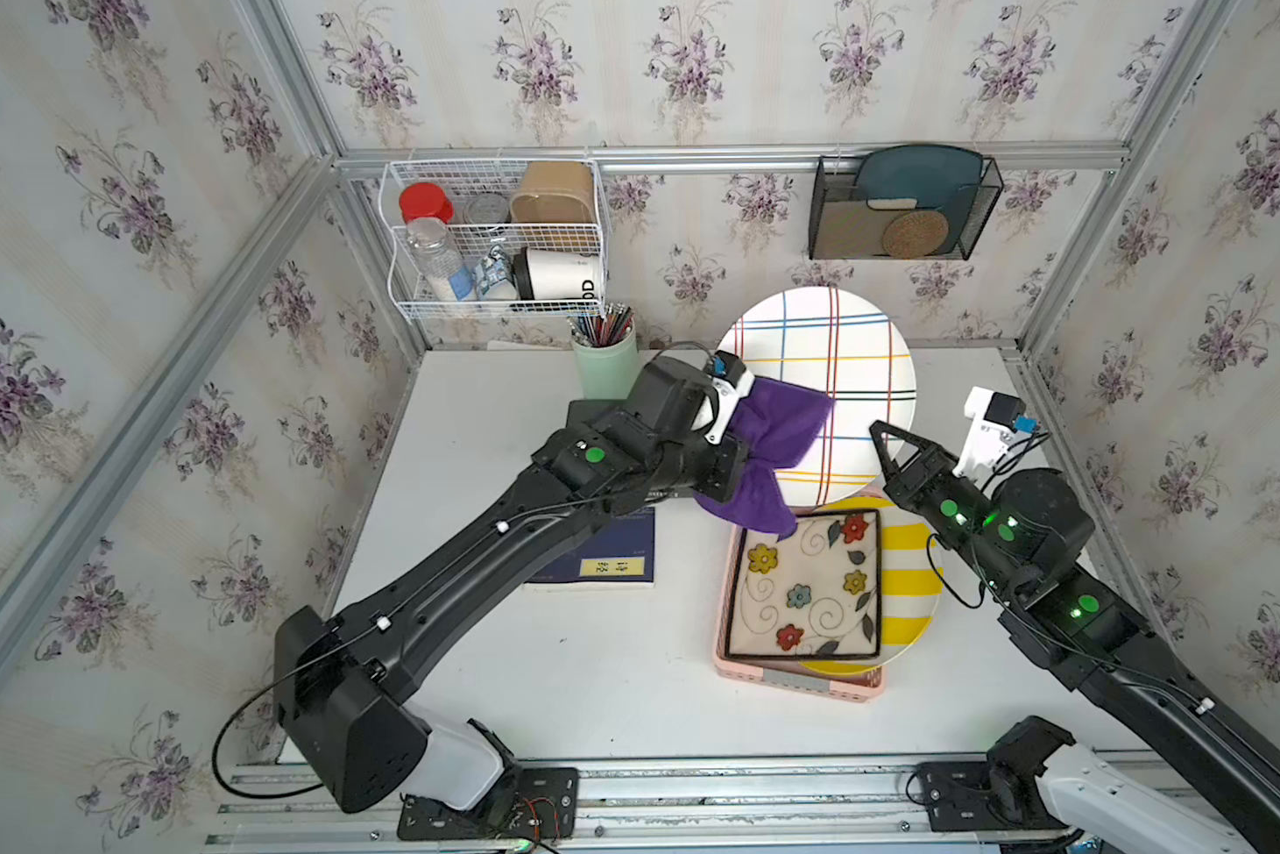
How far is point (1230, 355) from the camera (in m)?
0.826
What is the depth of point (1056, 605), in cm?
53.1
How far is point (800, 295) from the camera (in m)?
0.751
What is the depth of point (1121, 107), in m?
0.934
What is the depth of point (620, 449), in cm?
55.3
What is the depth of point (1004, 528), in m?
0.521
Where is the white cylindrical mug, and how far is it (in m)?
(540, 274), 0.960 m
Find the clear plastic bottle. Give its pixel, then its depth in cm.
(434, 263), 93.5 cm
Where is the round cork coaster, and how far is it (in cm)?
(911, 233), 98.8 cm
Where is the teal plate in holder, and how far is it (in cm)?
(936, 177), 93.9 cm
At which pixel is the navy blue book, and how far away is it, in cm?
(618, 551), 95.2 cm
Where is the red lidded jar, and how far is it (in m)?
(418, 201), 0.937 m
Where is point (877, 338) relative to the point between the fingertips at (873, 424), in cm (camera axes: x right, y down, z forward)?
0.8, -9.4, 1.3
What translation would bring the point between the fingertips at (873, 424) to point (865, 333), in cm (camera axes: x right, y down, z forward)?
-0.4, -10.0, 1.7
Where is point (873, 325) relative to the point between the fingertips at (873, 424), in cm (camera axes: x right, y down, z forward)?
0.4, -10.8, 1.3
